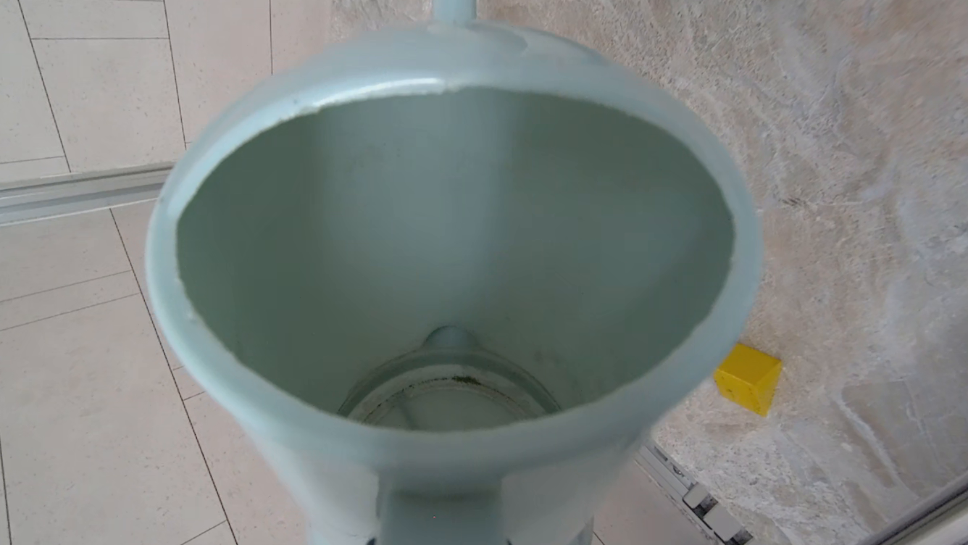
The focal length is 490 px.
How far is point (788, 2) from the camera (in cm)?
25.9
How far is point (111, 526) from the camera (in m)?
0.35
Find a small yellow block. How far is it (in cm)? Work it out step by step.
Pixel: (749, 373)
Edge pixels: (736, 402), (761, 352)
Size in pixels = sqrt((761 - 736)^2 + (402 - 352)^2) = 56 px
Real size ≈ 3.4 cm
Distance = focal length * real size / size in pixels = 490 * 3.4 / 56 = 29.8 cm
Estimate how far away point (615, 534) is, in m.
0.40
